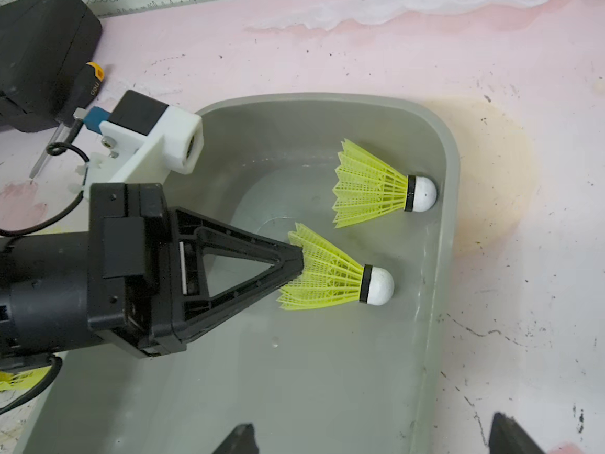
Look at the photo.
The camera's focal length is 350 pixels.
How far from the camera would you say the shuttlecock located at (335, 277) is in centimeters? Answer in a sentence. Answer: From the viewpoint of this photo, the shuttlecock located at (335, 277) is 24.3 centimetres away.
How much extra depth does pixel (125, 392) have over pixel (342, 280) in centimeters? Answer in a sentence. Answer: Relative to pixel (342, 280), pixel (125, 392) is further back by 6.6 centimetres.
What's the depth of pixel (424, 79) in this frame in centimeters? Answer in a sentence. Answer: The depth at pixel (424, 79) is 33.1 centimetres.
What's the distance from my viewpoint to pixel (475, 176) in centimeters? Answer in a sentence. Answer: In this image, the depth of pixel (475, 176) is roughly 26.9 centimetres.
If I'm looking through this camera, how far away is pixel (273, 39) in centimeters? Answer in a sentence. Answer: Looking through the camera, pixel (273, 39) is about 44.8 centimetres away.
